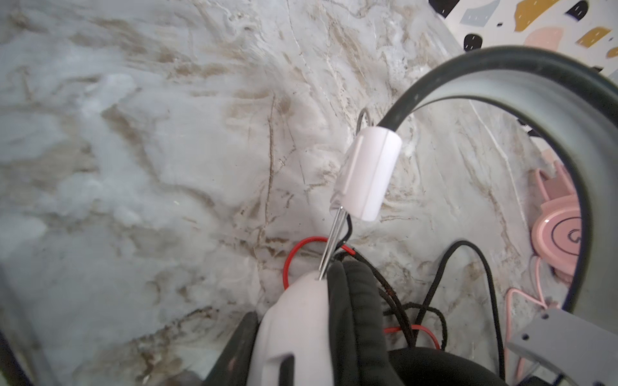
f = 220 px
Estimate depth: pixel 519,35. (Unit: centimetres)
34.2 centimetres.
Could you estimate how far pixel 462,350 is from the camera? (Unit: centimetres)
22.2 centimetres.
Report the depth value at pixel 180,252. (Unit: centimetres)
11.9 centimetres.
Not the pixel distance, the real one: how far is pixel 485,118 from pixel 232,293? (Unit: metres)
0.430 metres.
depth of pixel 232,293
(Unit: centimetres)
12.8 centimetres.
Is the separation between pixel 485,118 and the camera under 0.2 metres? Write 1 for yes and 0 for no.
0
